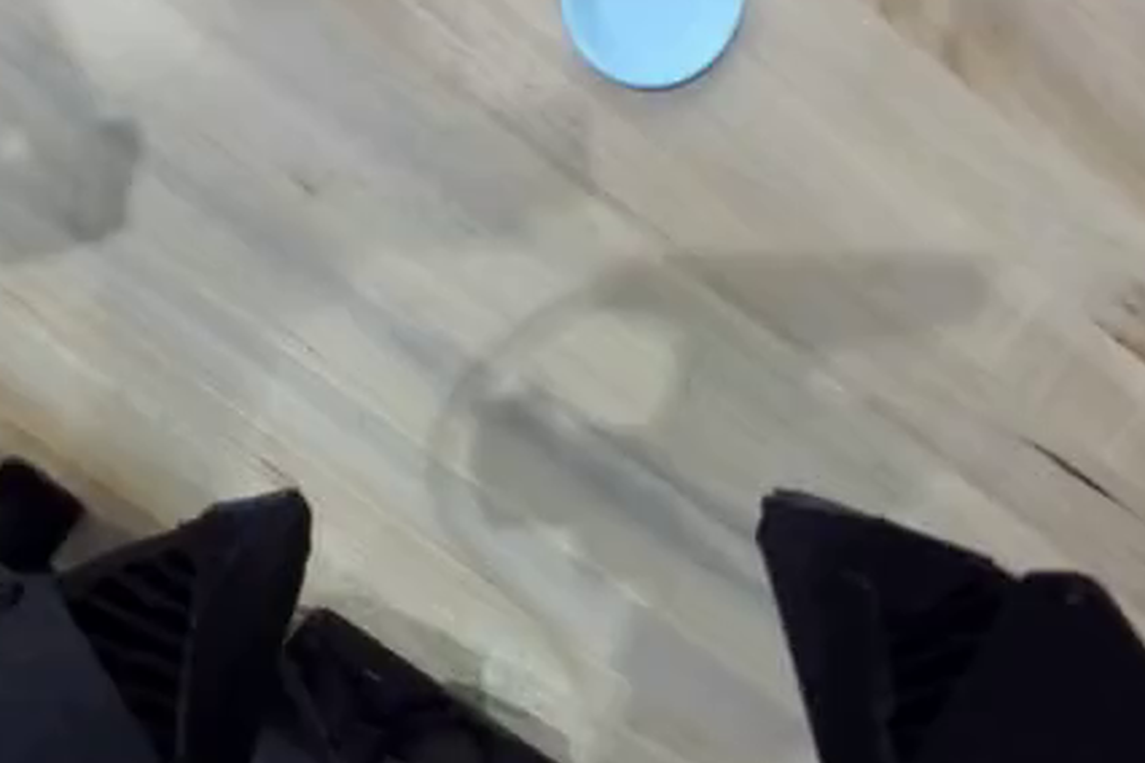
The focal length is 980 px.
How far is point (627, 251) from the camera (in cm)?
46.0
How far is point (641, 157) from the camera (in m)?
0.45
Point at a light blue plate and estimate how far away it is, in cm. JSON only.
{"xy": [654, 22], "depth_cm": 42.8}
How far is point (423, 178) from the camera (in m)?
0.46
